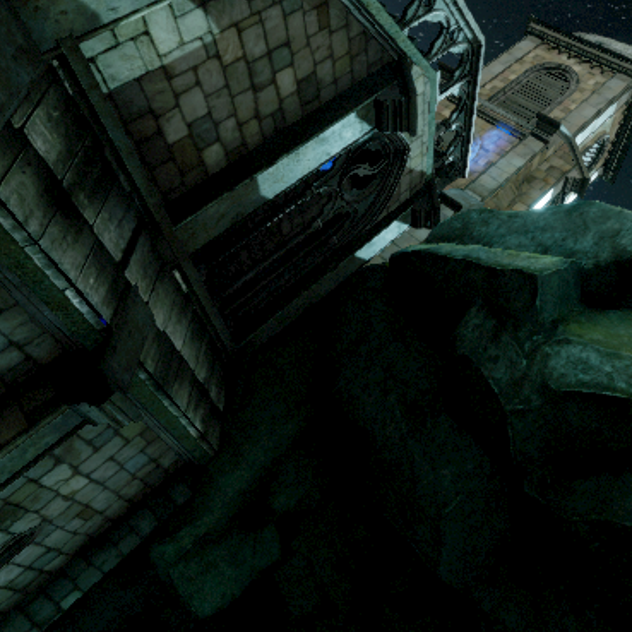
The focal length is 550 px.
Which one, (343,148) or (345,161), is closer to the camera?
(343,148)

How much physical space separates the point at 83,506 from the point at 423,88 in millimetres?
8252

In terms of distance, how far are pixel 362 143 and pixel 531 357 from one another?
4.74m

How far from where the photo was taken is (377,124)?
8220mm

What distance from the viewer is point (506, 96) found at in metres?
19.1

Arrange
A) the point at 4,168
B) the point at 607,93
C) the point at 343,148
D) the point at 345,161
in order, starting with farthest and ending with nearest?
the point at 607,93, the point at 345,161, the point at 343,148, the point at 4,168

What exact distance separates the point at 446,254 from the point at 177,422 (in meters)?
4.60

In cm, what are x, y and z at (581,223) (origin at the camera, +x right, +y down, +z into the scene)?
(379, -133, 733)

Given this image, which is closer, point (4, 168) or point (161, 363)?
point (4, 168)

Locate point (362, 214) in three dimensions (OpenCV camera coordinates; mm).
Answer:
(942, -2012, 10503)

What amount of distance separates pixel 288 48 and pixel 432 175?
200 inches

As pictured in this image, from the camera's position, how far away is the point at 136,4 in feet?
16.0

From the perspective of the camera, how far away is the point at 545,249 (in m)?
7.49

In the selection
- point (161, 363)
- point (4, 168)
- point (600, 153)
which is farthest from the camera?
point (600, 153)

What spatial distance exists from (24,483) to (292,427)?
3.98 metres

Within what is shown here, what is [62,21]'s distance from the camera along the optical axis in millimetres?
4618

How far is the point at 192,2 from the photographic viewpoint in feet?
18.5

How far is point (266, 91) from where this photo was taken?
703cm

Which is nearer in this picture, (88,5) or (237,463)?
(88,5)

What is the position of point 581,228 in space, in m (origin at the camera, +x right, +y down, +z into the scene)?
(3.75, -1.24, 7.26)

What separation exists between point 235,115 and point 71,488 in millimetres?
5379

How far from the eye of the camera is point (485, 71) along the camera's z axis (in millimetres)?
19967

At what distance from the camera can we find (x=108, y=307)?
19.9 ft
